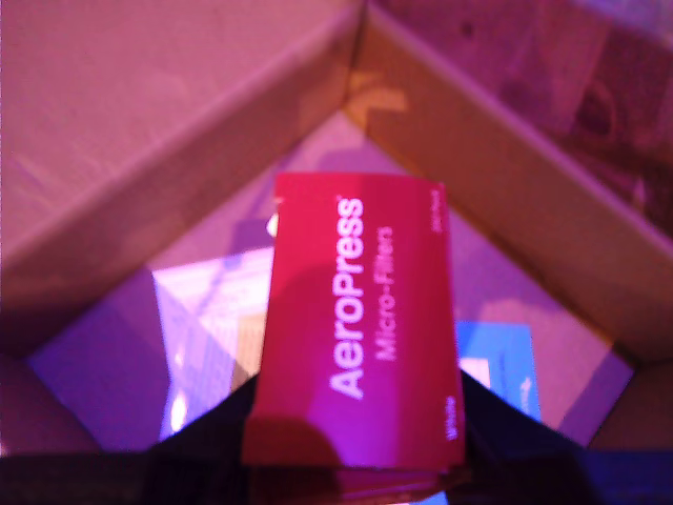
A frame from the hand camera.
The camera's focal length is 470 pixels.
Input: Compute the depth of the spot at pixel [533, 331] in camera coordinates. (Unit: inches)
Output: 8.9
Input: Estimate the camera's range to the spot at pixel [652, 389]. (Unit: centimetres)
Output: 20.2
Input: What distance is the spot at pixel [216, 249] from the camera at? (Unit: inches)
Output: 8.6
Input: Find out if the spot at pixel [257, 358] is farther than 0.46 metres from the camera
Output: no
